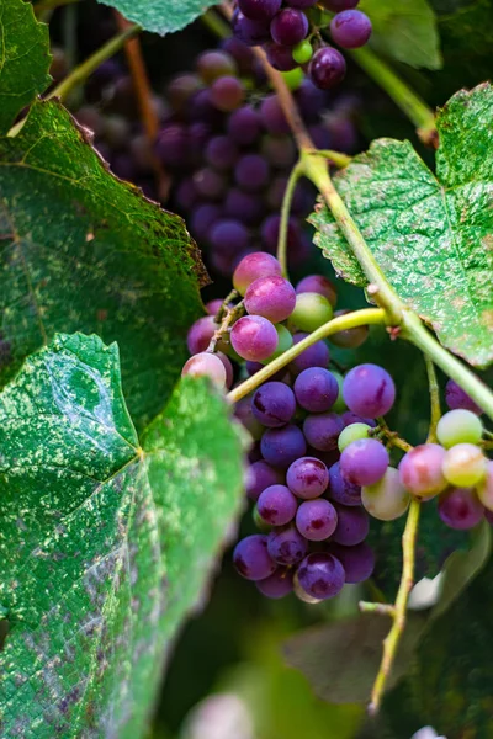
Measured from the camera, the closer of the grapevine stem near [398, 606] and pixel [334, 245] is the grapevine stem near [398, 606].
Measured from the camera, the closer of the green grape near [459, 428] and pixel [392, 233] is the green grape near [459, 428].
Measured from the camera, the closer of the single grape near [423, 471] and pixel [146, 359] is the single grape near [423, 471].
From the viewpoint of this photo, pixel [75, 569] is 39.8 cm away.
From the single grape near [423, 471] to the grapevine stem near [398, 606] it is 3.8 cm.
